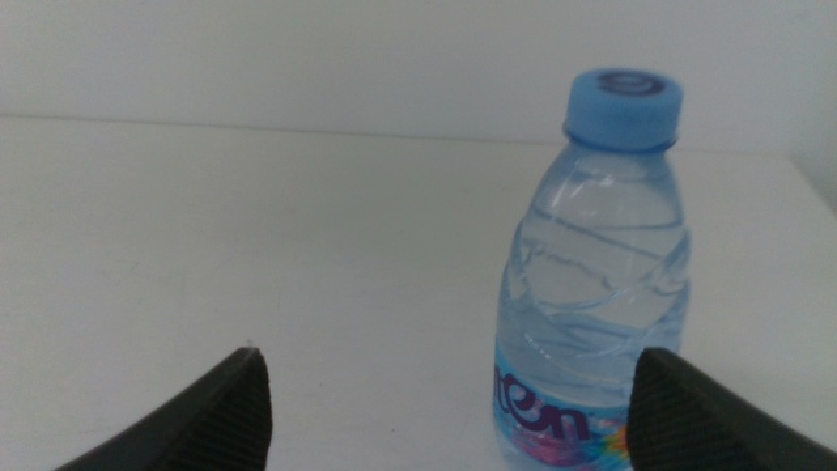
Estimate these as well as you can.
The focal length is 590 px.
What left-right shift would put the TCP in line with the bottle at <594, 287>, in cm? Right 5.0 cm.
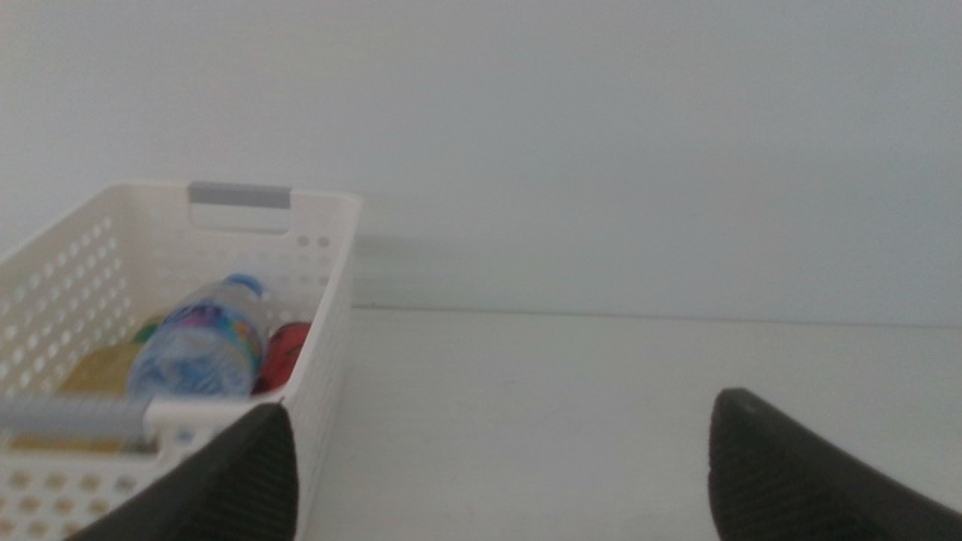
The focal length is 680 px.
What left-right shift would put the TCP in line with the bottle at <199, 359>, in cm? Left 16.6 cm.
